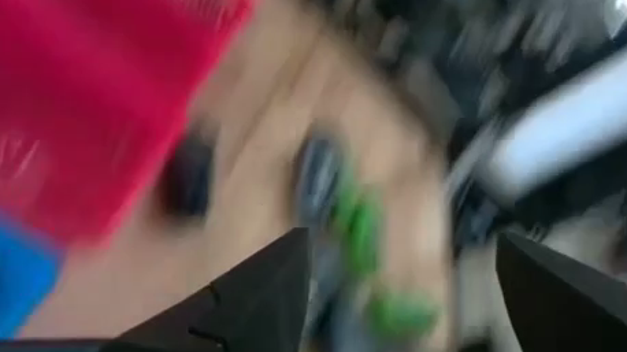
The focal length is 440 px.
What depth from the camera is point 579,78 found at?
0.580m

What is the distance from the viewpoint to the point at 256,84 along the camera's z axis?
1.444 feet

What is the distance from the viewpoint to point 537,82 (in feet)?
2.008

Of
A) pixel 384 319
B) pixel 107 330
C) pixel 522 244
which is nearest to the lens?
pixel 522 244

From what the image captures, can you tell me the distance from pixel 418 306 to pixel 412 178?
0.187 m

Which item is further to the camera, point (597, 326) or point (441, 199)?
point (441, 199)

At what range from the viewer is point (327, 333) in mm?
347

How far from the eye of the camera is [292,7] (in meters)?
0.569

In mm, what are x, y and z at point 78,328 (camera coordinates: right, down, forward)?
(-117, 76, 237)

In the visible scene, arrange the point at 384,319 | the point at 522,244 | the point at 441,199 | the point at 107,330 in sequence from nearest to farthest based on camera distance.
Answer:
the point at 522,244, the point at 107,330, the point at 384,319, the point at 441,199

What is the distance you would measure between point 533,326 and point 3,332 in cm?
19.2

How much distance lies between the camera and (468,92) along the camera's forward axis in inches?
31.09

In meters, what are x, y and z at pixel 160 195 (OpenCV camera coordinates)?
(-0.100, 0.013, 0.306)

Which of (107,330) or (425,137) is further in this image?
(425,137)

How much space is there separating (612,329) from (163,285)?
0.259 m

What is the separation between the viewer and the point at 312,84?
0.515m

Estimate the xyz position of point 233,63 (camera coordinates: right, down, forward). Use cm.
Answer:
(-7.5, -10.6, 42.9)

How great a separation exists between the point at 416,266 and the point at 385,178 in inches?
4.36

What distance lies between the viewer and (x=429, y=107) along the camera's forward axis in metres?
0.758

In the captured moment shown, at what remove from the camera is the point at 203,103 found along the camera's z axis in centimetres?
37.5

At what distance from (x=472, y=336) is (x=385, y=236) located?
161 millimetres

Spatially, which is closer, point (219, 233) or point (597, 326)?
point (597, 326)

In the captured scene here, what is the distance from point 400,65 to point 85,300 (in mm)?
633
